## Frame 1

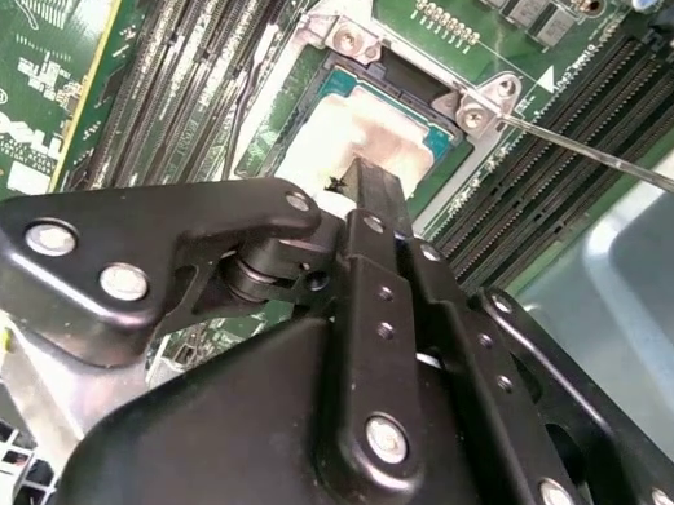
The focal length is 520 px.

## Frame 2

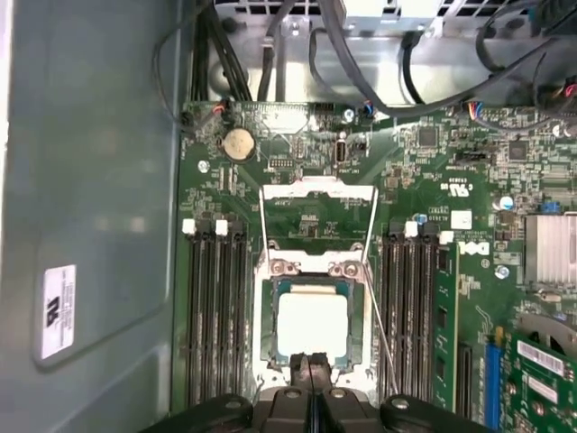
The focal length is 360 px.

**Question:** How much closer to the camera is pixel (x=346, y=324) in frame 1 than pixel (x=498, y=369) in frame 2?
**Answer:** 5.4 in

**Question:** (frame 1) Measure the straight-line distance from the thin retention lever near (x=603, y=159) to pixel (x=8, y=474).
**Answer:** ~10.8 in

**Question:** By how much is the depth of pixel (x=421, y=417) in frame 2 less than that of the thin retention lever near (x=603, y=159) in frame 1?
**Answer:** 0.9 in

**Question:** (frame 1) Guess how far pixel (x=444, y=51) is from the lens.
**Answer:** ~6.0 in

